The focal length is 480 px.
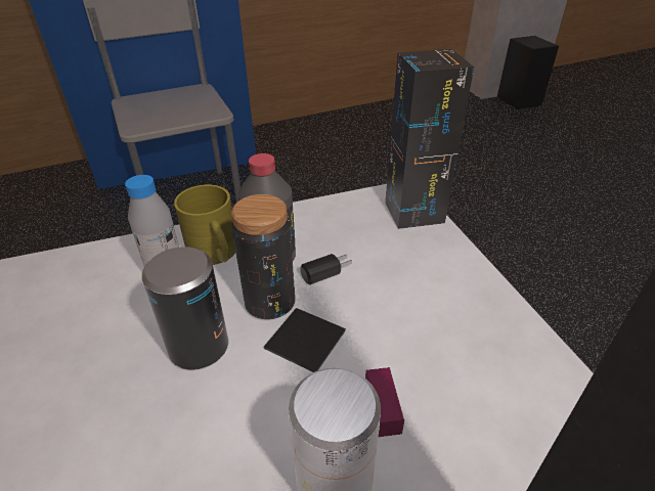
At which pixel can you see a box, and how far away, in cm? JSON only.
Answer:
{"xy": [426, 134], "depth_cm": 60.6}

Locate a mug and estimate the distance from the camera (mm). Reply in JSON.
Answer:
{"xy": [207, 223], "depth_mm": 596}

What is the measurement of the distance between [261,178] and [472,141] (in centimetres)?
238.9

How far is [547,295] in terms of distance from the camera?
1.766 meters

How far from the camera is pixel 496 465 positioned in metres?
0.426

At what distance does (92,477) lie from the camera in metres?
0.421

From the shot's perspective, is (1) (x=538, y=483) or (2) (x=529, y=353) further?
(2) (x=529, y=353)

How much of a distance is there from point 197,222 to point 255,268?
0.439 feet

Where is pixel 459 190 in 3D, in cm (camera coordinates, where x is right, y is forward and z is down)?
(64.0, 231.8, -26.6)

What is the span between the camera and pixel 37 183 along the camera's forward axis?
2396 millimetres

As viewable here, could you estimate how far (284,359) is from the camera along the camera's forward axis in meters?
0.518

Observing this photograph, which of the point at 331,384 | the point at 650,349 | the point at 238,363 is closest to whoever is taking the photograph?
the point at 650,349

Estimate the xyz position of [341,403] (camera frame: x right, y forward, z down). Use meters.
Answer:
(0.010, 0.339, 0.112)

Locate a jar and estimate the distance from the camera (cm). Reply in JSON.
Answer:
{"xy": [264, 255], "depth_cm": 49.3}

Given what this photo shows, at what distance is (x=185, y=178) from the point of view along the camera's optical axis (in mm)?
2424

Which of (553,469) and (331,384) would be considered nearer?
(553,469)

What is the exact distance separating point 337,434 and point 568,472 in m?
0.140

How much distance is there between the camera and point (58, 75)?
1.992m

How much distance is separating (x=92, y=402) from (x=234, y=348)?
14.9cm

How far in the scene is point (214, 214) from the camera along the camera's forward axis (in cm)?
59.3

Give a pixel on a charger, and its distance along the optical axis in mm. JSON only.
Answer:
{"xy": [322, 268], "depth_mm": 598}
